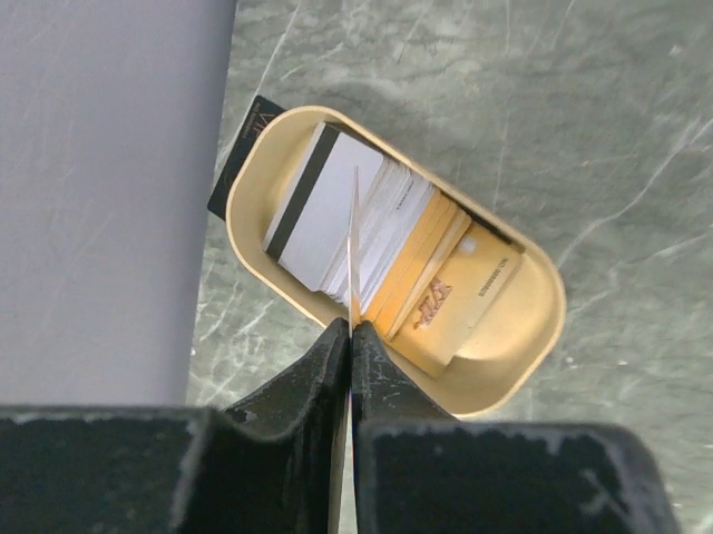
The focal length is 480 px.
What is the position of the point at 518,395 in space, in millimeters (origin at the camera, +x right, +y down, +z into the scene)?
(94, 74, 274)

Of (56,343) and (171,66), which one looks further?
(171,66)

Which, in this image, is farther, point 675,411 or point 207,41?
point 207,41

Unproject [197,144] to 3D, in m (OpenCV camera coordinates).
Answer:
(-0.109, -0.085, 0.335)

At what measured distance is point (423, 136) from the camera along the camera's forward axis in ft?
0.918

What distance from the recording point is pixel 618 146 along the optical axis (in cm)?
24.4

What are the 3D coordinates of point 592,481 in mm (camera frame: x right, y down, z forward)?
(16, 14, 31)

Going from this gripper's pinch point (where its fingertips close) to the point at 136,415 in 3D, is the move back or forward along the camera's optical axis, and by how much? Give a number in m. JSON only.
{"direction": "back", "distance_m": 0.114}

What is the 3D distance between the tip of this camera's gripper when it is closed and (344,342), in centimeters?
2.9

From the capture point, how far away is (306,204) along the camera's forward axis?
0.285 m

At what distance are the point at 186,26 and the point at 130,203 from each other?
12.0 cm

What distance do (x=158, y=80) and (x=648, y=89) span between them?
0.280 m

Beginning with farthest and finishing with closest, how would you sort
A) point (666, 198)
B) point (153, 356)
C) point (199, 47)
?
point (153, 356) > point (199, 47) > point (666, 198)

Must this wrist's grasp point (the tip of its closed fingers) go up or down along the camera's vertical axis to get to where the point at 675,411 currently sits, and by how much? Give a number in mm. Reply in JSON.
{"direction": "down", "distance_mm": 58}

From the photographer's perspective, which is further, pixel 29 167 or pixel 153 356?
pixel 153 356

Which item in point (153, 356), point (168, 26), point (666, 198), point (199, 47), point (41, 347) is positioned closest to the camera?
point (666, 198)

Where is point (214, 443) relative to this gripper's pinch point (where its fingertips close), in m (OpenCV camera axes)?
(-0.009, -0.006, -0.115)

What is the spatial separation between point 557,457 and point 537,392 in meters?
0.261

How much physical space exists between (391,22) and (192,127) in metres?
0.149

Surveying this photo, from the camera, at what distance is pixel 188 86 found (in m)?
0.324

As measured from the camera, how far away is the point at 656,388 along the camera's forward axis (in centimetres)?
24.7

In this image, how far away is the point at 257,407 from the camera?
8.0 centimetres

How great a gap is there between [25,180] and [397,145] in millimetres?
196

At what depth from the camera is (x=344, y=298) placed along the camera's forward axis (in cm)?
28.5

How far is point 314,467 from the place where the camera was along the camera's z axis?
0.062 m

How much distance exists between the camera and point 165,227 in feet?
1.097

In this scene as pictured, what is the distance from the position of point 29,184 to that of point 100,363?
0.398 feet
